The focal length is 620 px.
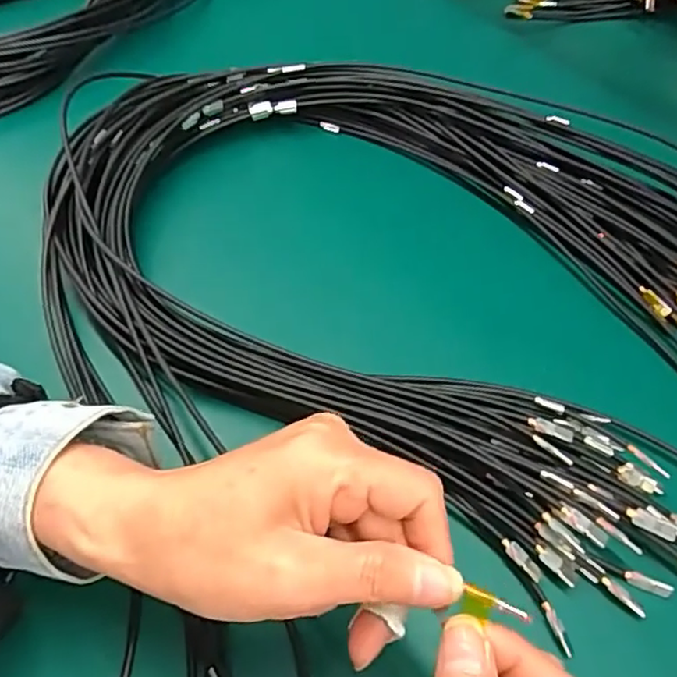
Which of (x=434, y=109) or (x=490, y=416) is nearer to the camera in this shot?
(x=490, y=416)

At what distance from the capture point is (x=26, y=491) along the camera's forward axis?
230 mm

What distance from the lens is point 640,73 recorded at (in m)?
0.557

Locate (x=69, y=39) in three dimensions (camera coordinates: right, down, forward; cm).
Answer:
(-21.3, -24.0, 50.6)

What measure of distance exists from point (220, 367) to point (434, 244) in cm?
19.0

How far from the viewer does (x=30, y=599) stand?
0.301m

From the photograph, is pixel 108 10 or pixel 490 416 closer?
pixel 490 416

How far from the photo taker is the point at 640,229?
1.352 feet

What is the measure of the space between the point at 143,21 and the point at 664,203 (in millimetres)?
465

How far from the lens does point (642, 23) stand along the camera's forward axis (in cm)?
58.3

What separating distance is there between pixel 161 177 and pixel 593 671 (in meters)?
0.409

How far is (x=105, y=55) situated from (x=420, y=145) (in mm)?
283

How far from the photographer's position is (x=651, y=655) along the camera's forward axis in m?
0.288

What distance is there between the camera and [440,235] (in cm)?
45.4

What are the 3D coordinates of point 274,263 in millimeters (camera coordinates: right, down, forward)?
(-47, -57, 470)

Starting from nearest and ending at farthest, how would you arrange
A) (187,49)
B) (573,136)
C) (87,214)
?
(87,214)
(573,136)
(187,49)

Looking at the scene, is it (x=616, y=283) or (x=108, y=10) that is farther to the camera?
(x=108, y=10)

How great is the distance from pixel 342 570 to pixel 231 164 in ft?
1.176

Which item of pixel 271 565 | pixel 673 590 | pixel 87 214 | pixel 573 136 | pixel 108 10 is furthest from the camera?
pixel 108 10

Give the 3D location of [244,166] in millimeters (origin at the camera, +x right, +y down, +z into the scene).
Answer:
(-71, -133, 480)

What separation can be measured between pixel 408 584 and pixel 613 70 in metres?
0.550

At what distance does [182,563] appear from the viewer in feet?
0.656

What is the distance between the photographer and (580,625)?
0.297m
